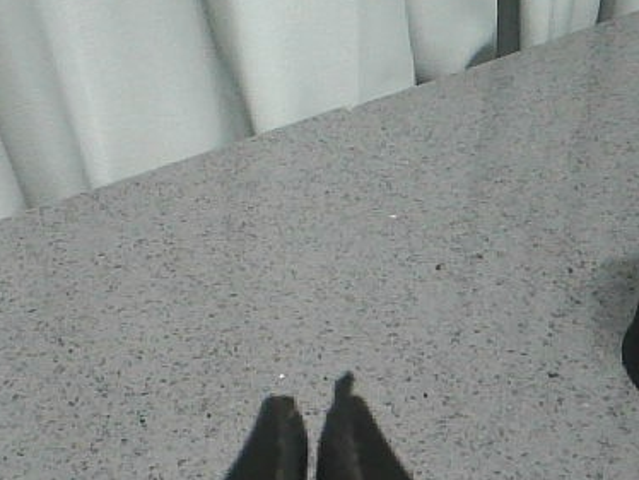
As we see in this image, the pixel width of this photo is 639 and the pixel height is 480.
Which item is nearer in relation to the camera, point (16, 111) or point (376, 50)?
point (16, 111)

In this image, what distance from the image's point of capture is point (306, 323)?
1.374 feet

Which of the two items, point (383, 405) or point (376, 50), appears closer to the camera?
point (383, 405)

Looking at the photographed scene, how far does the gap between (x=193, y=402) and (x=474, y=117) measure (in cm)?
29.3

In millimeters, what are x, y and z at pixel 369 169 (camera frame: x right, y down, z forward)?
(32, -44, 525)

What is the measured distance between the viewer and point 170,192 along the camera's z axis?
1.693ft

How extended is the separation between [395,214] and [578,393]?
156 millimetres

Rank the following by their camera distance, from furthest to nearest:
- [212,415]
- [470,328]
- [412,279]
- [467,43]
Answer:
[467,43]
[412,279]
[470,328]
[212,415]

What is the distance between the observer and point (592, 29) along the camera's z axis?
66.3 centimetres

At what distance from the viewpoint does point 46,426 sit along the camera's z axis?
375 millimetres

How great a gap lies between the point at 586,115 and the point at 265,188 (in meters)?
0.224

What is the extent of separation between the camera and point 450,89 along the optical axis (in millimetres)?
602

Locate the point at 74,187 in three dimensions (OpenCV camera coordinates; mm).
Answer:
(-156, -34, 536)

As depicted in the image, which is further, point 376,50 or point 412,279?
point 376,50

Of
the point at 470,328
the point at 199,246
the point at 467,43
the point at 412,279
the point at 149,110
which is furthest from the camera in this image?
the point at 467,43

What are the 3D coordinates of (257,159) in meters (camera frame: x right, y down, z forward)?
(-0.040, -0.052, 0.540)

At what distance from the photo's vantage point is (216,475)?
0.351 m

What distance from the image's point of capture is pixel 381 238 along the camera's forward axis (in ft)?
1.547

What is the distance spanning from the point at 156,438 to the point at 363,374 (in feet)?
0.317

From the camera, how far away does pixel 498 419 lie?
1.202ft

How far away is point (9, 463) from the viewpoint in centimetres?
36.0

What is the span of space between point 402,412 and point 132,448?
117 mm

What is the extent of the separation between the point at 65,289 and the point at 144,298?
4.4 cm
